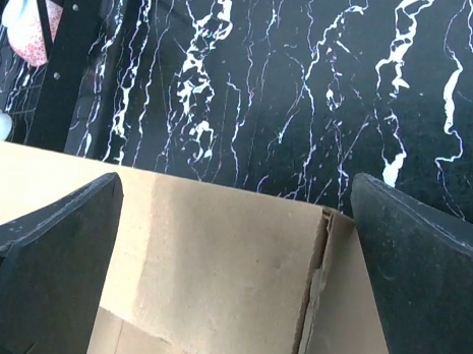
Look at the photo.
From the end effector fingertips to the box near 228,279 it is 0.035 m.
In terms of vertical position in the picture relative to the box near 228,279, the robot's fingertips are further up.
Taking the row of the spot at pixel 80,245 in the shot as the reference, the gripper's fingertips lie above it.
